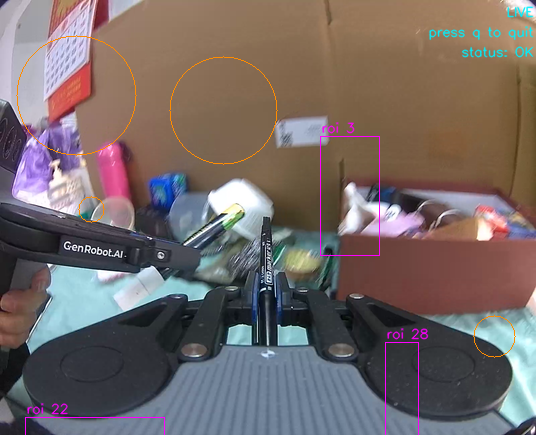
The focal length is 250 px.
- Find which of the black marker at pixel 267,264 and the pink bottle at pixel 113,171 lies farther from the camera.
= pink bottle
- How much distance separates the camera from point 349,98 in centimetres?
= 32.4
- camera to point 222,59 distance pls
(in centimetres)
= 34.6
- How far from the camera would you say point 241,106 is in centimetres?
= 37.7
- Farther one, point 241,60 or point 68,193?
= point 68,193
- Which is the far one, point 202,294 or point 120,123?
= point 120,123
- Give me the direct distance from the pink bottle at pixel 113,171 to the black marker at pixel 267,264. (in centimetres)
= 50.4
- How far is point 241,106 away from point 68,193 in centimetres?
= 63.9
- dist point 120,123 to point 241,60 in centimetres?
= 32.6
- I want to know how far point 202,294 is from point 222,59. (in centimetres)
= 36.7
